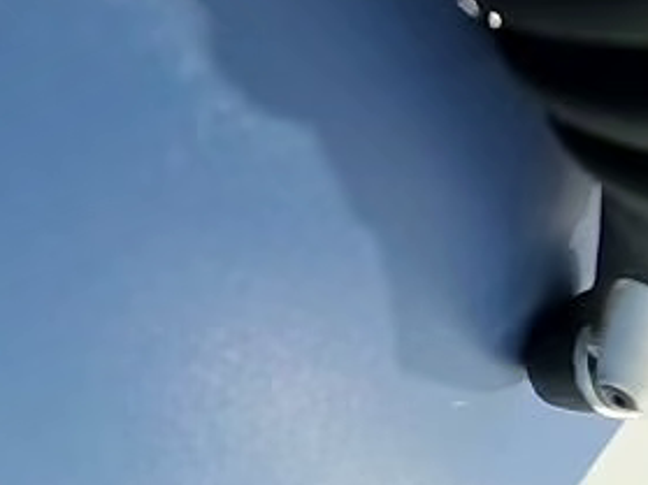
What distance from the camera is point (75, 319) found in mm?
68

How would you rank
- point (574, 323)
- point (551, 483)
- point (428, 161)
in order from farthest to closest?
point (551, 483)
point (574, 323)
point (428, 161)

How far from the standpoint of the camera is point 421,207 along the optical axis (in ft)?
0.288

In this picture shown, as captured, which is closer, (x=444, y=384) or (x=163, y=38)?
(x=163, y=38)

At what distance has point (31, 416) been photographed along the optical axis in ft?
0.228

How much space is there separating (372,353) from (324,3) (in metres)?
0.047

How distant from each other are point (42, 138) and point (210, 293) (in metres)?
0.024

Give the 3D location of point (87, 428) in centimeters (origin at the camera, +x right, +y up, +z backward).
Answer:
(-2.5, -2.0, -7.4)

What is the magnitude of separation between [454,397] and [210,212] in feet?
0.201

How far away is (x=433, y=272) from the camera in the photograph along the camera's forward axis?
96 millimetres

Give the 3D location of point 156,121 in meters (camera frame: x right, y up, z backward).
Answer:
(-0.015, 0.010, -0.065)

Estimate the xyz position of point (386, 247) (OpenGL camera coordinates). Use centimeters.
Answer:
(0.8, -0.1, -8.8)

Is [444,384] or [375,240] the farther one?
[444,384]

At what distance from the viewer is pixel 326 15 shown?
6.9 cm

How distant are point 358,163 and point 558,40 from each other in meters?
0.022

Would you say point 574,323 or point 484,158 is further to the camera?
point 574,323

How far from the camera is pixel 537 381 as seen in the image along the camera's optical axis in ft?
0.391

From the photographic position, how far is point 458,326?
10.6 centimetres

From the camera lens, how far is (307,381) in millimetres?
92

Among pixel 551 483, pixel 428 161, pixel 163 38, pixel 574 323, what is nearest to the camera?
pixel 163 38

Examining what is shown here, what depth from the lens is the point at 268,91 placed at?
0.069 metres
